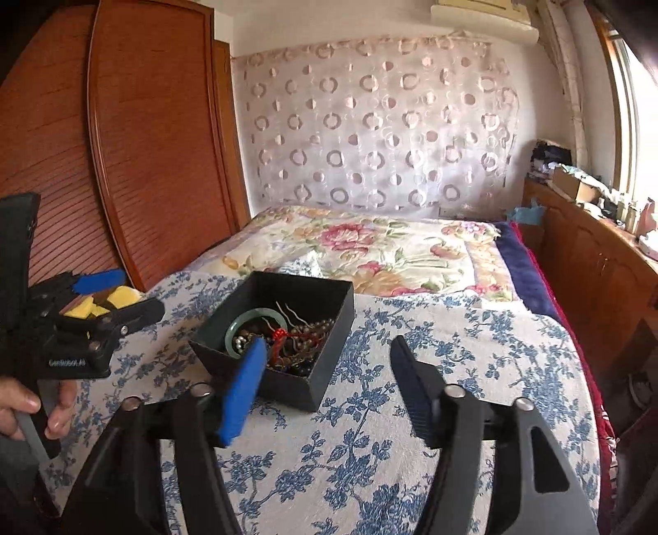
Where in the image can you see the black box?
(329, 329)

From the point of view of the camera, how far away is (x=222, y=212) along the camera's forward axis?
1.281 meters

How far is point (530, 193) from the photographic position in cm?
142.8

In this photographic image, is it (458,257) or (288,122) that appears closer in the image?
(458,257)

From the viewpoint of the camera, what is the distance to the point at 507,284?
2.483 ft

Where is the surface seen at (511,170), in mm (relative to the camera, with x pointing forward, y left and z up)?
(1489, -1466, 857)

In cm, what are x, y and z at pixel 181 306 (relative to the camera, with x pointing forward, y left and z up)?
(35.2, 23.0, -4.5)

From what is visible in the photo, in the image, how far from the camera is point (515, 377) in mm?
192

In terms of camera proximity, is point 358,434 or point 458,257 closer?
point 358,434

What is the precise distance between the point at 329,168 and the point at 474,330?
6.505ft

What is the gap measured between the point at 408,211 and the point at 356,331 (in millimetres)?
1928

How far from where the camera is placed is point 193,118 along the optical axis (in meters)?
0.921

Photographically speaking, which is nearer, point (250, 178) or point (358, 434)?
point (358, 434)

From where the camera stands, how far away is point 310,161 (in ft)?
6.524

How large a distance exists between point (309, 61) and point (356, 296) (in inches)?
83.40

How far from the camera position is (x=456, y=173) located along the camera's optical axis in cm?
168.1

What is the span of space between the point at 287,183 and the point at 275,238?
1148 mm

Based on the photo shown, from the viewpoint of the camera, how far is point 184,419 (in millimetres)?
63
